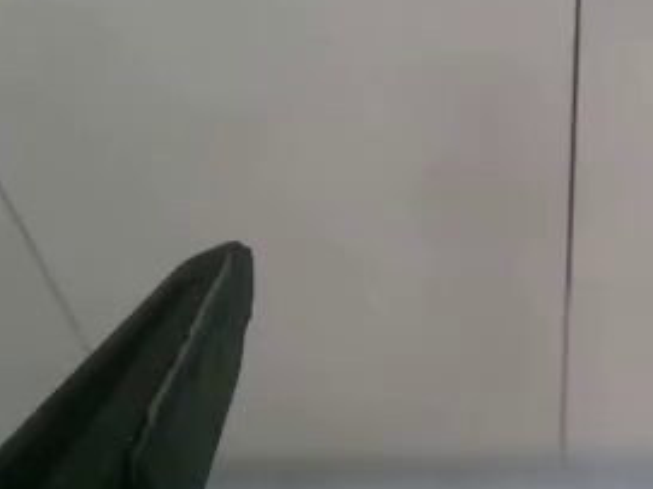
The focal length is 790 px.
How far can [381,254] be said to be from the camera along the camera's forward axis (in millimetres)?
638

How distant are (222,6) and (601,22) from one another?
230 mm

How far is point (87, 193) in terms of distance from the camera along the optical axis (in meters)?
0.62

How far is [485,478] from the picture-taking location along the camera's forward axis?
794mm

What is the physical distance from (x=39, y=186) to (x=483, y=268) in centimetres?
33.2

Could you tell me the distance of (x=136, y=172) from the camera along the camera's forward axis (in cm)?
60.4

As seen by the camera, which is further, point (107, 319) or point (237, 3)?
point (107, 319)

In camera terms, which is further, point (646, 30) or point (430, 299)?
point (430, 299)

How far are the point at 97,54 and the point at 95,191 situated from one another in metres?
0.11

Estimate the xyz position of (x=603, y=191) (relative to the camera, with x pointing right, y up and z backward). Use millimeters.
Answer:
(202, 40, -558)

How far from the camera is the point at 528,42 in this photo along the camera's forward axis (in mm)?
496

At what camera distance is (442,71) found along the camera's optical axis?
52.0 cm

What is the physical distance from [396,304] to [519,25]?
0.889 feet

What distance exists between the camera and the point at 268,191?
60.4cm

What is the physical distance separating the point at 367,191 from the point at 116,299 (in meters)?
0.23

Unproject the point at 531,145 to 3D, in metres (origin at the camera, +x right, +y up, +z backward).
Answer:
(0.145, 0.071, -0.551)

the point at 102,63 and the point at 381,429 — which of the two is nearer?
the point at 102,63

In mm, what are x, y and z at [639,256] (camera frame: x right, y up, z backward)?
(250, -9, -601)

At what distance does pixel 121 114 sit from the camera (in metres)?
0.57

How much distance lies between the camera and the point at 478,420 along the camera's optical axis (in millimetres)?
791

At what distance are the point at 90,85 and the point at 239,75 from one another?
96mm
